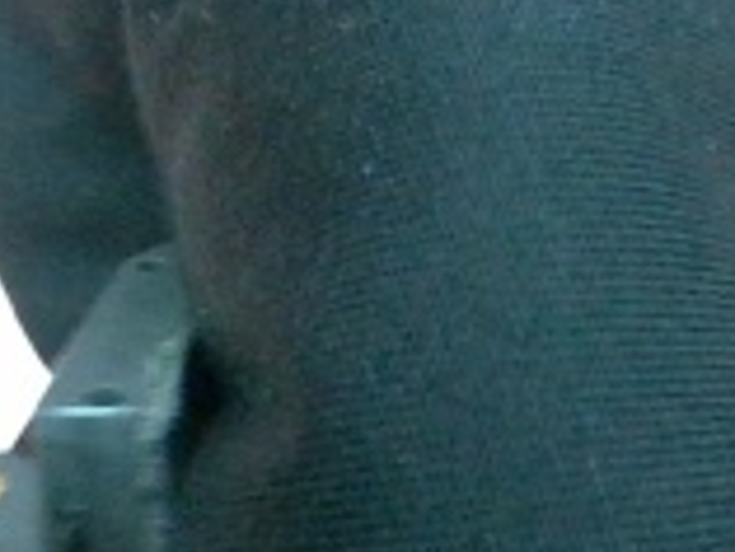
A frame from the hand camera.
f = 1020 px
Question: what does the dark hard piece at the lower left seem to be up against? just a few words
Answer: dark ribbed fabric

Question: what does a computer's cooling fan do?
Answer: it moves air over the hot parts so they don't overheat.

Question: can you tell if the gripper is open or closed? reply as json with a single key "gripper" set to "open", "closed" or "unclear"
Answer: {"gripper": "unclear"}

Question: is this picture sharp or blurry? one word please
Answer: blurry

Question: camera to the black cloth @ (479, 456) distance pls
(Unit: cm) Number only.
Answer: 6.8

